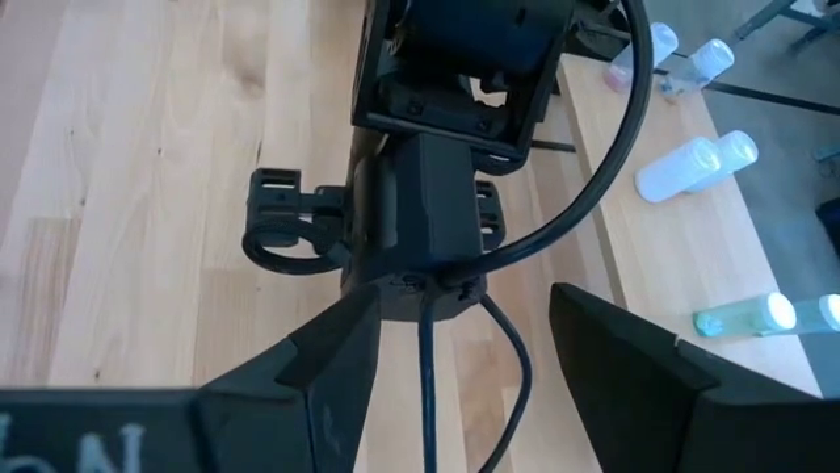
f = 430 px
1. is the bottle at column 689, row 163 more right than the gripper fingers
Yes
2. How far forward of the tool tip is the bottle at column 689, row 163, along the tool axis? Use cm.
Around 24.9 cm forward.
